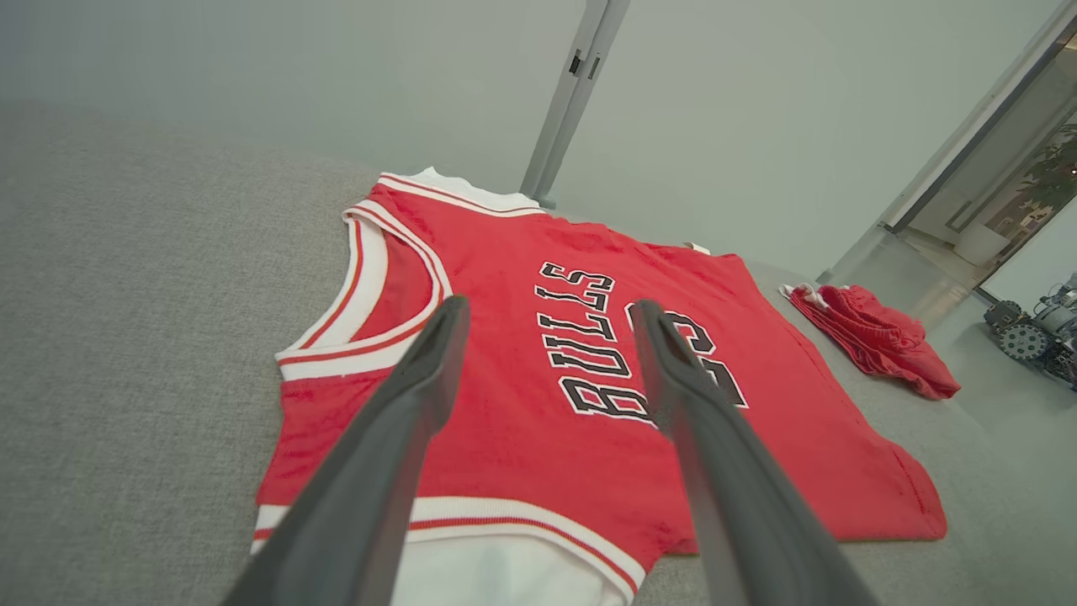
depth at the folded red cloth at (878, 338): 42 centimeters
